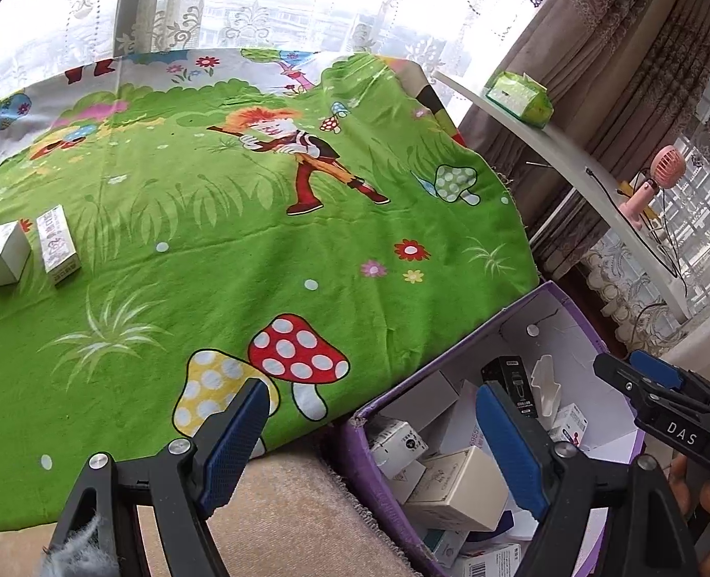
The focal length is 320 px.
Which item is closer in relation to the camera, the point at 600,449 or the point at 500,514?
the point at 500,514

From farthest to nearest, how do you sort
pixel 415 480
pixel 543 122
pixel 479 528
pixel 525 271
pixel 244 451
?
pixel 543 122 → pixel 525 271 → pixel 415 480 → pixel 479 528 → pixel 244 451

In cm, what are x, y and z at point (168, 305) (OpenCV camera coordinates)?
(-12.4, 1.0, 18.5)

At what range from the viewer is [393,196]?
335mm

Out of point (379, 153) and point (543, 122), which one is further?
point (543, 122)

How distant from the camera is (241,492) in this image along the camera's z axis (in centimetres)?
12.4

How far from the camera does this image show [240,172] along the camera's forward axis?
290 millimetres

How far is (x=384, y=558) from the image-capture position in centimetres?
11.6

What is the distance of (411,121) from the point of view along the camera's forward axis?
0.373 metres

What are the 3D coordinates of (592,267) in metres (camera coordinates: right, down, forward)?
(1.252, -0.118, 1.335)

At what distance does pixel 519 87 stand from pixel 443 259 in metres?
0.454

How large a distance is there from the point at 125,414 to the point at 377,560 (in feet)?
0.511

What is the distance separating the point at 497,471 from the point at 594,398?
232 millimetres

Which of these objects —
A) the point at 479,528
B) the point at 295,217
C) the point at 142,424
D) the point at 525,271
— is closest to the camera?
the point at 142,424

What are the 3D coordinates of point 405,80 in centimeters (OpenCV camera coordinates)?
(6.8, -29.9, 38.1)

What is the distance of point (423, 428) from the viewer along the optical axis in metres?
0.275

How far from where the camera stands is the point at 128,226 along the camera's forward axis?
21.0 cm

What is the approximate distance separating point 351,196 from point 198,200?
15.1cm

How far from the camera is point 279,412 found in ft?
0.549

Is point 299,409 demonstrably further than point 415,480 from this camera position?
No

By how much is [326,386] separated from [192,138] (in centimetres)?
32.1

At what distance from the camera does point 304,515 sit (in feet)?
0.401

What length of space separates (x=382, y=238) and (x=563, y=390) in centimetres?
31.4
